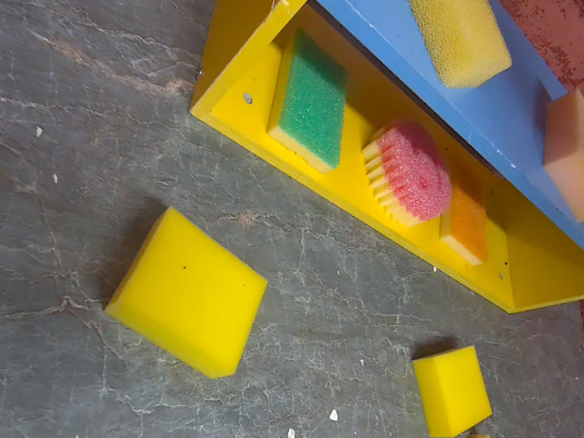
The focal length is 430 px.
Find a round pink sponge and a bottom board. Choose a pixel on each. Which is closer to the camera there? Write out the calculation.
Round pink sponge: pixel (410, 173), depth ≈ 42.8 cm
Bottom board: pixel (497, 279), depth ≈ 57.5 cm
Compare the depths: 42.8 < 57.5
Answer: round pink sponge
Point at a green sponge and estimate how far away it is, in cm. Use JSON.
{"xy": [309, 103], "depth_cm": 38.5}
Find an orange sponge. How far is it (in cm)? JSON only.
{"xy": [467, 220], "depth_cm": 52.2}
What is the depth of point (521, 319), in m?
0.618
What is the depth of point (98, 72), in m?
0.301
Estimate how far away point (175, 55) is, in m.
0.347
